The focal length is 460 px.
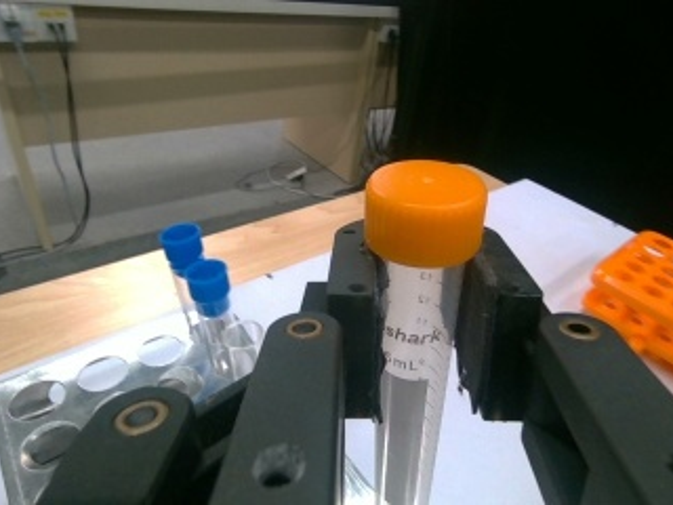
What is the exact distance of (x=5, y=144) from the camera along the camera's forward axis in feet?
6.649

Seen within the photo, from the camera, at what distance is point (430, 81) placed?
1.368 metres

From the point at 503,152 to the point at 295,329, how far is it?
54.37 inches

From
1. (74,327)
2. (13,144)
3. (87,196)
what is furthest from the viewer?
(87,196)

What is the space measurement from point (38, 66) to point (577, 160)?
1.394m

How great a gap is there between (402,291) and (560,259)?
1.338 ft

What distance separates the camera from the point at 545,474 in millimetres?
70

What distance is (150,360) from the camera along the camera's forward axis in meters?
0.204

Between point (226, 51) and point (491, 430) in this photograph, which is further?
point (226, 51)

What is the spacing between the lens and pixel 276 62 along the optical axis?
1.560m

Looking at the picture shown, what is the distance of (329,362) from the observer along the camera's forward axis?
66mm

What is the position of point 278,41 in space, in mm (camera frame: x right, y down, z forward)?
(-188, -699, 1519)

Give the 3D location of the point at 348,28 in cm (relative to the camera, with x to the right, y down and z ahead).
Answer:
(4.4, -80.1, 162.8)

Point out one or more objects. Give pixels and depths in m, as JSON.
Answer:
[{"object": "orange-capped tube", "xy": [423, 306], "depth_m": 0.093}]

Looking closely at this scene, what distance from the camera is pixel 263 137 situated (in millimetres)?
2351

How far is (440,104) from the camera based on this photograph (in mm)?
1410

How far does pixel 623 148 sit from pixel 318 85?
3.515ft

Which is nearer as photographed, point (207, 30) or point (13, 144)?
point (13, 144)
